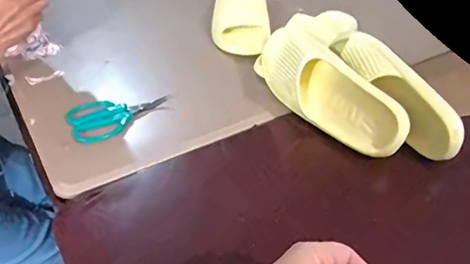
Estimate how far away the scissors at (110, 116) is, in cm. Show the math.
Edges: (66, 122), (170, 96)
Physical span parallel to the image plane ≈ 16.1 cm
Span in the image = sqrt((170 - 66)^2 + (122 - 96)^2) = 107 px
Focal length ≈ 440 px
Depth = focal length * physical span / span in the image = 440 * 16.1 / 107 = 66.2 cm
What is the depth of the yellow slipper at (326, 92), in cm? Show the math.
Edges: (265, 45), (399, 146)
Physical span parallel to the image plane ≈ 24.9 cm
Span in the image = sqrt((399 - 265)^2 + (146 - 45)^2) = 168 px
Depth = focal length * physical span / span in the image = 440 * 24.9 / 168 = 65.2 cm
